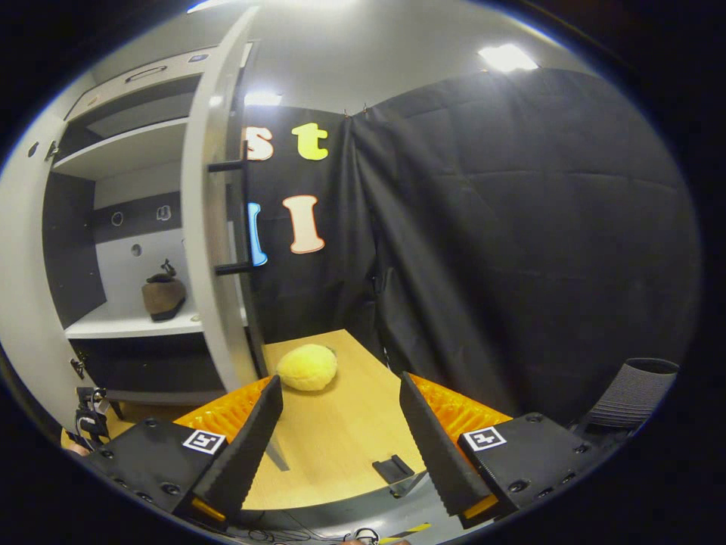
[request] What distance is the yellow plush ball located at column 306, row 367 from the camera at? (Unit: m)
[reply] Roughly 0.601m.
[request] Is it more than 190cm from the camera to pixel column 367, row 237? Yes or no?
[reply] no
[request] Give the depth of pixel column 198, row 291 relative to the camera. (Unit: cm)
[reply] I'd estimate 13.7cm.
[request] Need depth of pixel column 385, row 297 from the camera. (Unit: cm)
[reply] Roughly 112.6cm.
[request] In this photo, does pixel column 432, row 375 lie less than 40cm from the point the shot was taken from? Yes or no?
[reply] no
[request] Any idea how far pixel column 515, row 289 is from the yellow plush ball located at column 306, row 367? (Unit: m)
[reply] I get 0.668m.
